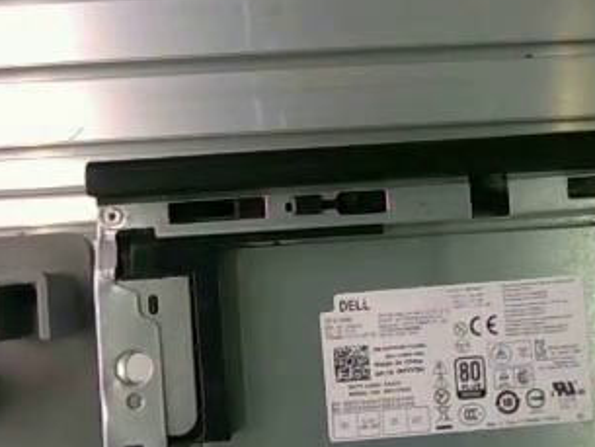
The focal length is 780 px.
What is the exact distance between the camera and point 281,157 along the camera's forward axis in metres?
0.21

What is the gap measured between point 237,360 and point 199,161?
0.06 metres

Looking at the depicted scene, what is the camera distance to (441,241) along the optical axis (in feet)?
0.73

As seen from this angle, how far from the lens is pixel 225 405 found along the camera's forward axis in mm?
211

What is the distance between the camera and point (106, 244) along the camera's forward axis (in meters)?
0.21

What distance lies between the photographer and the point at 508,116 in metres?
0.39

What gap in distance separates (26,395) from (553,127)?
29.0cm

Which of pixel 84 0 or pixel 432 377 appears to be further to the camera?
pixel 84 0

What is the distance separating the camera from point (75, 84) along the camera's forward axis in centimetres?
38.5

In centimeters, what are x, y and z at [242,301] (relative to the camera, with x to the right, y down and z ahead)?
(-1.6, 2.3, 22.2)

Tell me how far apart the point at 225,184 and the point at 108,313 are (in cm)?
4.7

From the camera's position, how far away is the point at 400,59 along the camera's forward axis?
15.35 inches

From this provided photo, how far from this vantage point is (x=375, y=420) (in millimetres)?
221

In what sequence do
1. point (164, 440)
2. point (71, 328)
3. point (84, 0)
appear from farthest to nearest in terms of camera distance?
point (84, 0)
point (71, 328)
point (164, 440)

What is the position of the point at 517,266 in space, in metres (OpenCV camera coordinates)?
(0.064, 0.013, 0.224)

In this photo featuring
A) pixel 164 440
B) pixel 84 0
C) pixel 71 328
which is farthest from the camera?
pixel 84 0

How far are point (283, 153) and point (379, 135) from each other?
178mm

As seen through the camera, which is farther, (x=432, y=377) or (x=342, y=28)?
(x=342, y=28)

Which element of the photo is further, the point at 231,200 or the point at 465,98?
the point at 465,98

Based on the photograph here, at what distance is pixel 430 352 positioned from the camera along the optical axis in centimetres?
22.2

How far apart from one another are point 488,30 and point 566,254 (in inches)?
7.84

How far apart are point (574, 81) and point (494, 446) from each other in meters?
0.23

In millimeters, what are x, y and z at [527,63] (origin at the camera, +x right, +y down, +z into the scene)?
(116, -80, 391)
